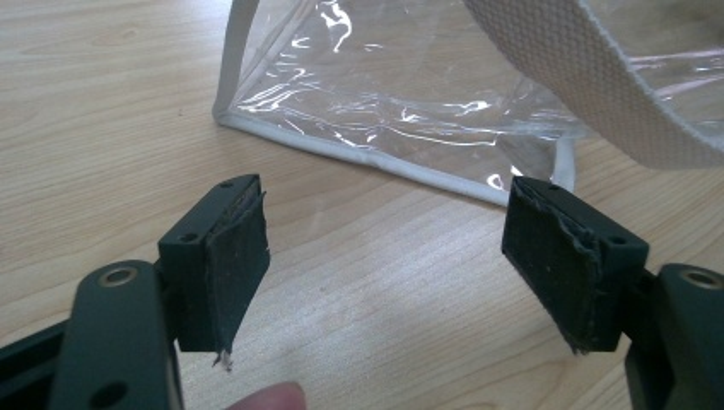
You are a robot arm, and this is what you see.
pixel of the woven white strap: (x=600, y=87)
